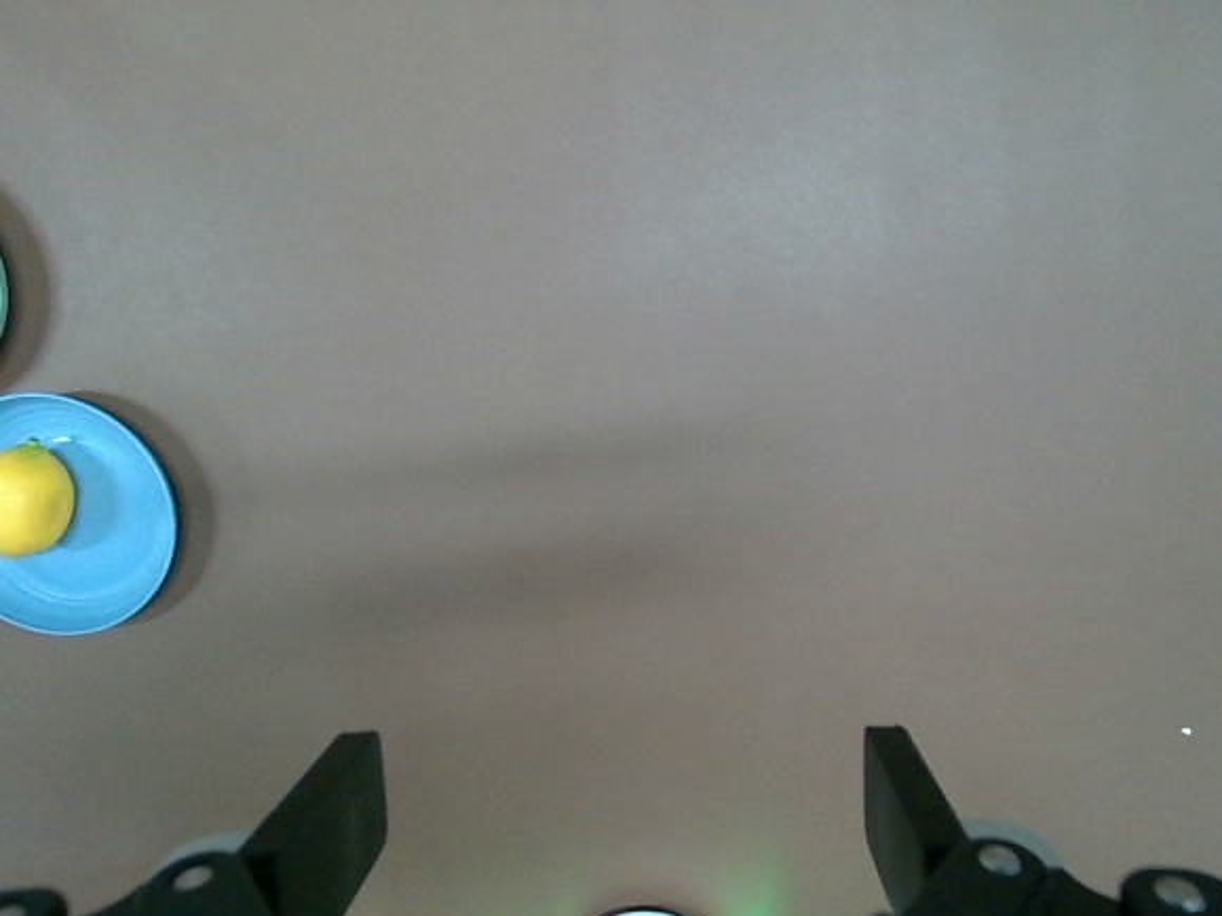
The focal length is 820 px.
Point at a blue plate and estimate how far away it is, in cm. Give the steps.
Position in the image: (106, 570)
Edges: (88, 406), (88, 632)
Size in pixels = 632 - 406 = 226 px
True size ~ 18.6 cm
Distance from the camera = focal length * true size / size in pixels = 820 * 18.6 / 226 = 67.5 cm
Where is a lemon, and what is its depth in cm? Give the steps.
Position in the image: (34, 480)
Edges: (36, 442), (36, 551)
Size in pixels = 551 - 442 = 109 px
True size ~ 8.4 cm
Distance from the camera = focal length * true size / size in pixels = 820 * 8.4 / 109 = 63.2 cm
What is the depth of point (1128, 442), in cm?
63.2
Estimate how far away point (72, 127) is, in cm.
61.4
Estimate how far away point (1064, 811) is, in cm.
68.6
